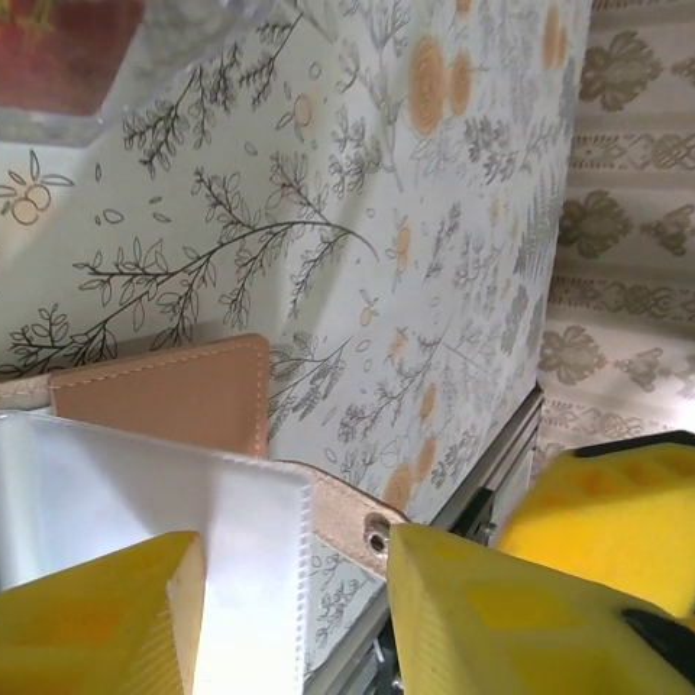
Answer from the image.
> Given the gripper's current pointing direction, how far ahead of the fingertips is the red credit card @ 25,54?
2.6 cm.
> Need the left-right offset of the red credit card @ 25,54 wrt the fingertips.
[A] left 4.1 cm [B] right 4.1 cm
A
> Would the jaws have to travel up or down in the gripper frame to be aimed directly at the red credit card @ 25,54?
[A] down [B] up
B
